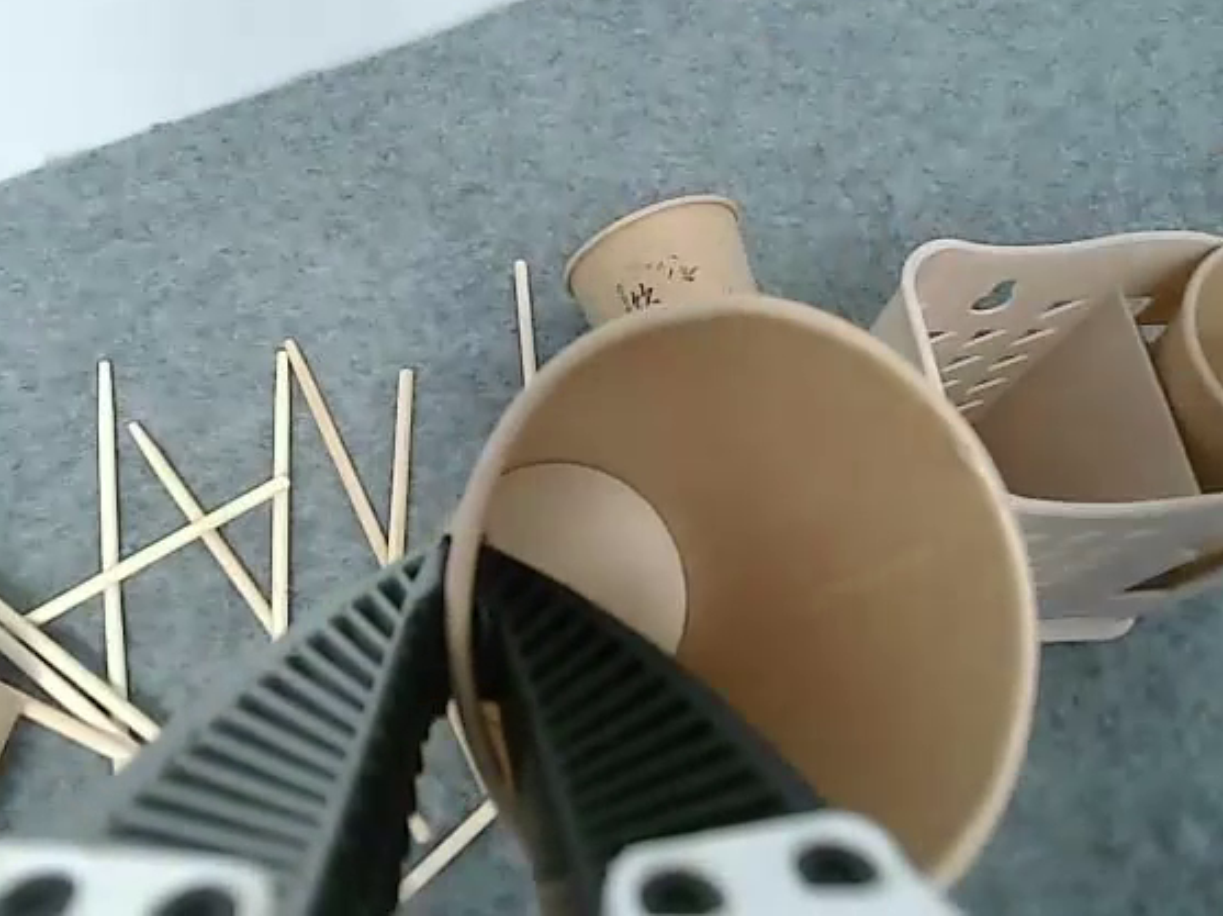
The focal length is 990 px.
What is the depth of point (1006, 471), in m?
0.334
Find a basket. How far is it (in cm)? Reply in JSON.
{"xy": [1030, 334], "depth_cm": 29.7}
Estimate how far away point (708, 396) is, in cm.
14.7
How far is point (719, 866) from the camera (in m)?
0.072
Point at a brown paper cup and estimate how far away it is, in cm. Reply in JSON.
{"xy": [811, 510], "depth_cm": 15.1}
